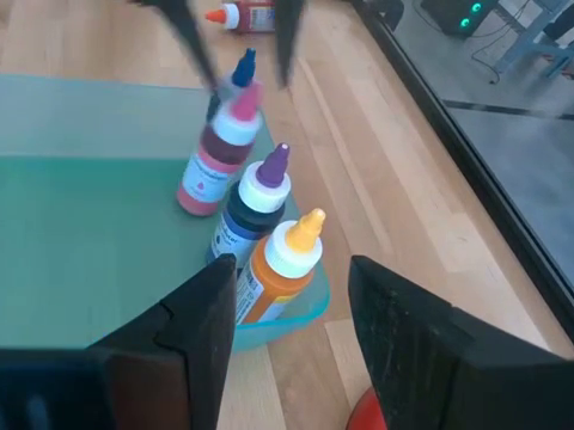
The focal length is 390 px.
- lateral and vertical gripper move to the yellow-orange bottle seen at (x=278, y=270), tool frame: Right 0.1 centimeters and down 4.2 centimeters
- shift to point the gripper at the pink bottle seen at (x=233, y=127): Left 2.4 centimeters and up 2.1 centimeters
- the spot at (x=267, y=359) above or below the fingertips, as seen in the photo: Below
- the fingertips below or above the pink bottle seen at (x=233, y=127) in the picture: Below
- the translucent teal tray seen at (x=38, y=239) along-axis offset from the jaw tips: 13.9 centimeters
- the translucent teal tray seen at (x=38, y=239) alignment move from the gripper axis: Left 15.5 centimeters and down 5.1 centimeters
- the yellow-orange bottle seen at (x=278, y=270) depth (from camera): 20.0 centimeters
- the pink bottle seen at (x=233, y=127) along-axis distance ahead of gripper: 14.8 centimeters
